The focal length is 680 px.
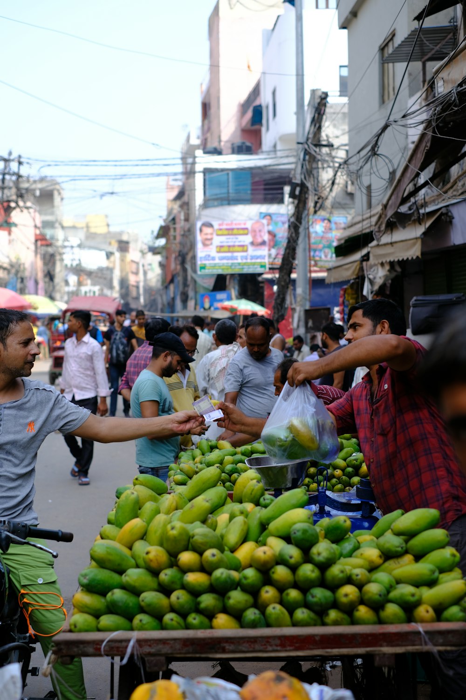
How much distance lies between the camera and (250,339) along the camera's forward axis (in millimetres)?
6391

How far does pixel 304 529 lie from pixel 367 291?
917 cm

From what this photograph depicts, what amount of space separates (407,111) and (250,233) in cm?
1884

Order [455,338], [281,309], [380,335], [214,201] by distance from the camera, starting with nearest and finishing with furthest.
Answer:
1. [455,338]
2. [380,335]
3. [281,309]
4. [214,201]

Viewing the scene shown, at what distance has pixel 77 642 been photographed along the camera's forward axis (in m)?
2.08

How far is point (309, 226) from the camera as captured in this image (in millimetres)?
15672

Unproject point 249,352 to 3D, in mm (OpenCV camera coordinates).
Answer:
(156, 20, 6582)

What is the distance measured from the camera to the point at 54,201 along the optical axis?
67.2 meters

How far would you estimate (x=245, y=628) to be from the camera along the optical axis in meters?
2.12

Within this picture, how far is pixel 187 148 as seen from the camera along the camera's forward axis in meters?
56.4

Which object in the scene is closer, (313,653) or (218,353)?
(313,653)

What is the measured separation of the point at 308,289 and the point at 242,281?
697 inches

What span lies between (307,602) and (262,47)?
4206 centimetres

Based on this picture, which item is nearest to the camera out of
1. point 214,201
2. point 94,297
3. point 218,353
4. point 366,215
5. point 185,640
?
point 185,640

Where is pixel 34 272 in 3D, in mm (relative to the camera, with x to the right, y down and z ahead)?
(-15584, -6061, 53188)

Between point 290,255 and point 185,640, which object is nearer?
point 185,640

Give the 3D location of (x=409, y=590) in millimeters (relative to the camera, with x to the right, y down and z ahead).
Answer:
(562, 765, 2158)

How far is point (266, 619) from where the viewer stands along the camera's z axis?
2139 mm

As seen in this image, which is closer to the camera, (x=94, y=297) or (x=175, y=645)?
(x=175, y=645)

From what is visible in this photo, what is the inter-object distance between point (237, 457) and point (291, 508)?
1718 millimetres

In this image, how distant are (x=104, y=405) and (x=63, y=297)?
64348mm

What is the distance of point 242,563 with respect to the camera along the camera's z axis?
94.2 inches

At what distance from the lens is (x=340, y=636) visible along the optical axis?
2055 mm
